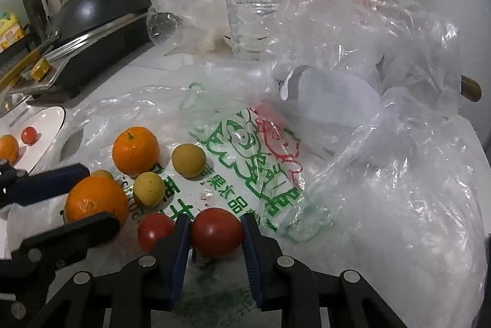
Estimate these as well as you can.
Suppose you stand behind the camera facing the same way. Which shoulder, right or left, is the plastic bag at (393, 210) closer to?

right

With the camera turning rightward, would whatever is at the centre of the current view leave the shot later or earlier than the plastic bag at (393, 210)?

earlier

